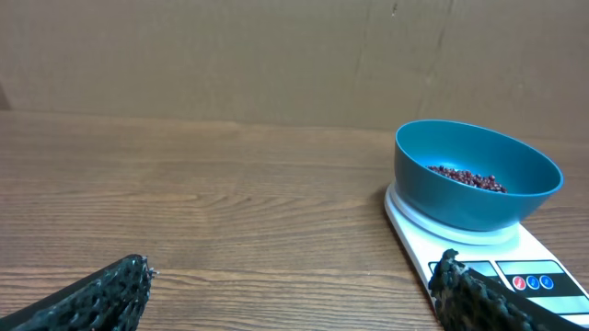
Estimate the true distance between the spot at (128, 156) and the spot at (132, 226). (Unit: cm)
17.1 centimeters.
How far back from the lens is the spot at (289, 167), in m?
0.470 meters.
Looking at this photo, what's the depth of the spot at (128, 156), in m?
0.464 meters.
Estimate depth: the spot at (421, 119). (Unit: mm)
636 millimeters.
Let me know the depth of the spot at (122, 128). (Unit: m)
0.549 meters.
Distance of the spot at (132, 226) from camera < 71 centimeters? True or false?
True.
